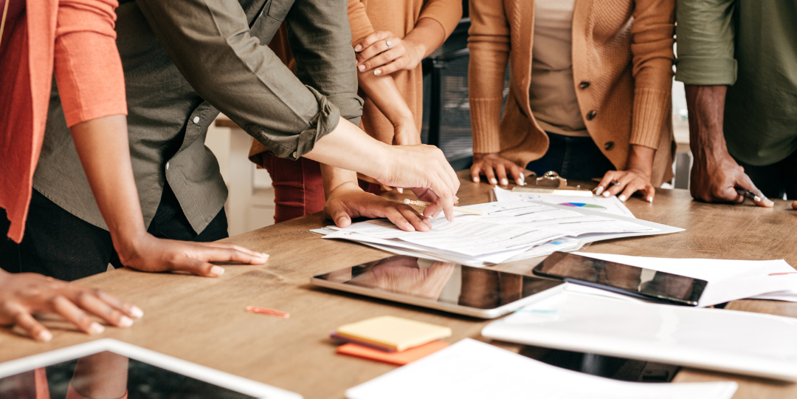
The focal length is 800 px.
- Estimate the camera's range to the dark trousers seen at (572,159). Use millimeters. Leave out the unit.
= 1519
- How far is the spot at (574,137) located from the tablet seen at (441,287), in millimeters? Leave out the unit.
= 864
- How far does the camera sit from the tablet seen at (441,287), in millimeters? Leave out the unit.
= 715
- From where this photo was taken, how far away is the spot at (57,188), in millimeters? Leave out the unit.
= 946
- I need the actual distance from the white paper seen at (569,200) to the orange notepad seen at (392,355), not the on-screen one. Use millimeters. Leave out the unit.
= 664
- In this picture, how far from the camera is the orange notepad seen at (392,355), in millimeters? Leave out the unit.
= 598
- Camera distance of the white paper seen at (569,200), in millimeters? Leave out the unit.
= 1198
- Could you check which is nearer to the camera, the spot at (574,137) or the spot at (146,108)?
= spot at (146,108)
